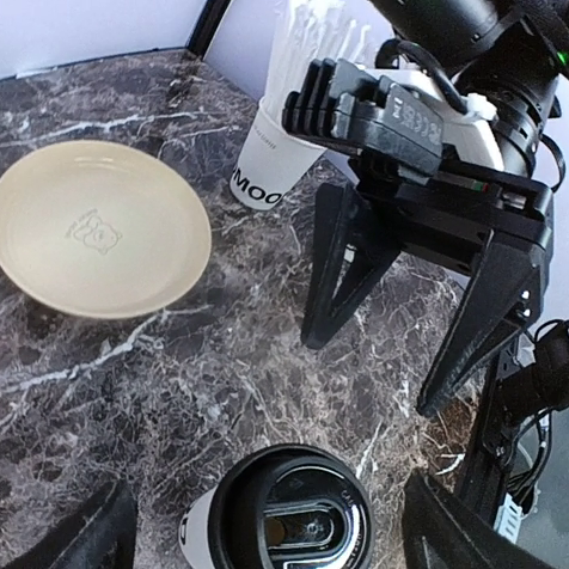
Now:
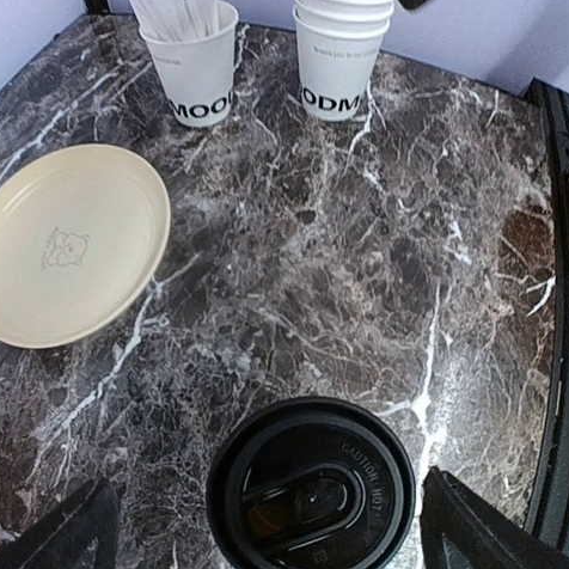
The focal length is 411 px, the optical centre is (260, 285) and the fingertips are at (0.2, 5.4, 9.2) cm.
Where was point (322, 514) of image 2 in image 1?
[314, 541]
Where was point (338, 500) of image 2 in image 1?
[326, 534]
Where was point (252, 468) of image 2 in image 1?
[276, 486]
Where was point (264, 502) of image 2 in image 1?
[277, 517]
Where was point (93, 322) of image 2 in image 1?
[95, 309]
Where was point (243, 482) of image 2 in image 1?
[268, 495]
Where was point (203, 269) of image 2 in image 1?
[208, 320]
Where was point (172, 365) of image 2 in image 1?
[151, 385]
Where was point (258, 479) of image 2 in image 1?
[278, 497]
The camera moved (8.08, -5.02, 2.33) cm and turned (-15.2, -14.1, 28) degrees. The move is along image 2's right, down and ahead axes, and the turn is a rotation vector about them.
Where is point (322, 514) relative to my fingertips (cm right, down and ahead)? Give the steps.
Match in image 1: (314, 541)
Lens distortion: too large to triangulate
Depth by eye ~ 14.1 cm
Right of the camera ~ 2.4 cm
Down from the camera ~ 8.9 cm
Offset = (right, down, depth) - fingertips = (2.4, 8.9, 14.1) - (0.2, 5.4, 9.2) = (2.2, 3.5, 4.9) cm
Would the fingertips close on that exact spot? no
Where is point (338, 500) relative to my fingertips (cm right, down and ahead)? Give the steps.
Match in image 1: (326, 534)
Lens distortion: too large to triangulate
Depth by eye ~ 14.3 cm
Right of the camera ~ 3.1 cm
Down from the camera ~ 8.4 cm
Offset = (right, down, depth) - fingertips = (3.1, 8.4, 14.3) - (0.2, 5.4, 9.2) = (2.9, 3.0, 5.1) cm
Would the fingertips close on that exact spot? no
